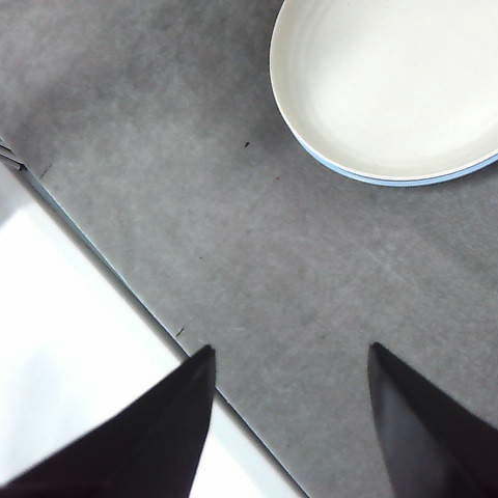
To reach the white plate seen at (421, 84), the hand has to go right.
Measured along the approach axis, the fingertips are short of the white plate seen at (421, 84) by twenty-five centimetres.
